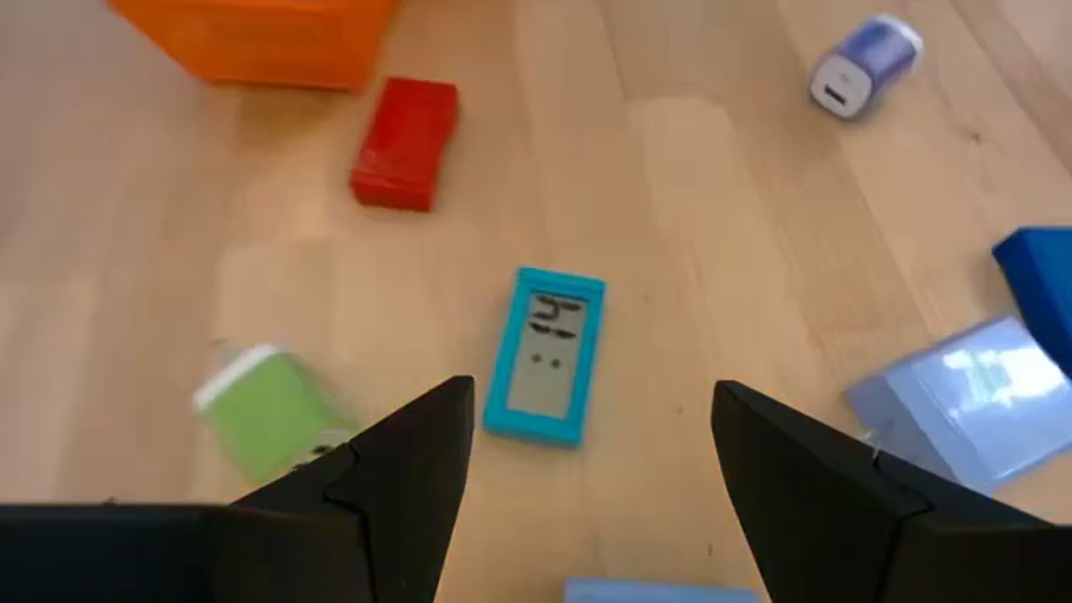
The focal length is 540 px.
To pick up the blue clock, how wide is it across? (in centimetres) Reply in plain English. Answer: To fit around the blue clock, the fingers should spread 3.3cm.
Longest visible extent of the blue clock? (in centimetres) Reply in plain English. Answer: The real-world length of the blue clock comes to approximately 6.3cm.
From where this photo was taken, how far away is the blue clock? (in centimetres) Reply in plain English. Answer: In this image, the depth of the blue clock is roughly 19.2cm.
Say the depth of the small blue block near 1032,253. (in centimetres) Reply in plain English. Answer: Looking through the camera, the small blue block near 1032,253 is about 21.3cm away.
